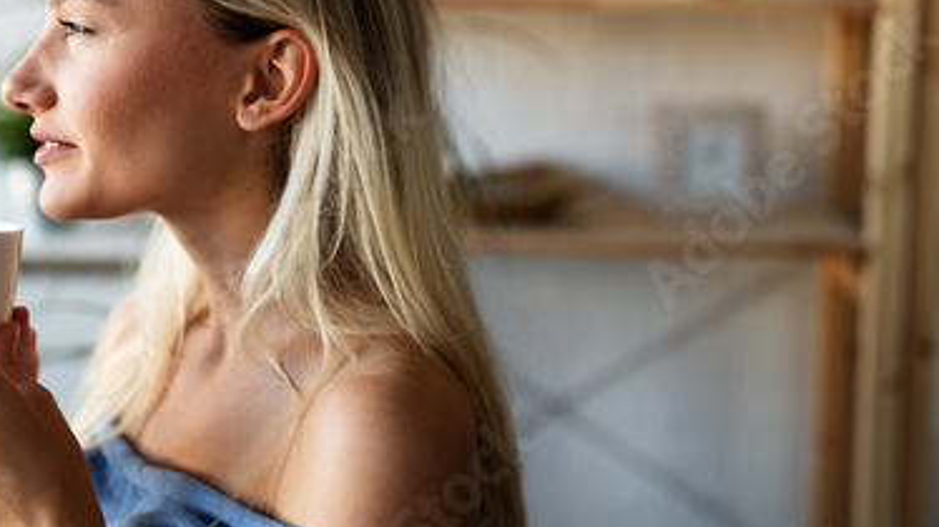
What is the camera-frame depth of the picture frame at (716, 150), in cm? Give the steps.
Edge pixels: (656, 156), (765, 156)
Real size across the view ≈ 20.4 cm
Apparent size = 765 − 656 = 109 px
Focal length ≈ 1410 px
Distance = focal length × real size ÷ apparent size = 1410 × 20.4 ÷ 109 = 263.9 cm
